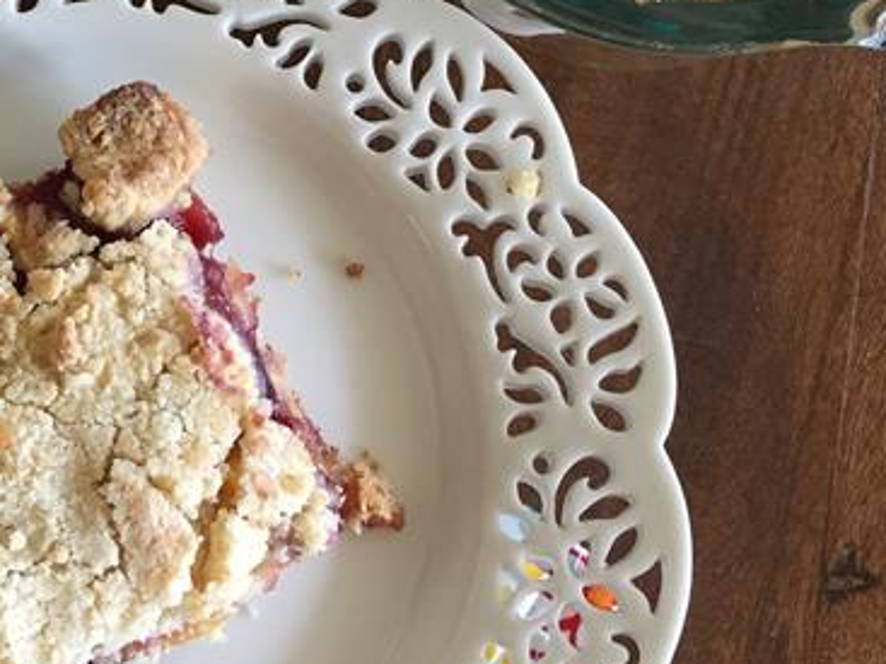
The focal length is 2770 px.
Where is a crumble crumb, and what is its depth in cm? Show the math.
Location: (131, 153)
Edge pixels: (92, 218), (167, 95)
Size in the image = sqrt((167 - 92)^2 + (218 - 95)^2) = 144 px
Actual size: about 2.3 cm
Distance from the camera = focal length * actual size / size in the image = 2770 * 2.3 / 144 = 44.2 cm
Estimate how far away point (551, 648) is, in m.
0.447
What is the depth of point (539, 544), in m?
0.453
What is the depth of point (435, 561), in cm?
46.1
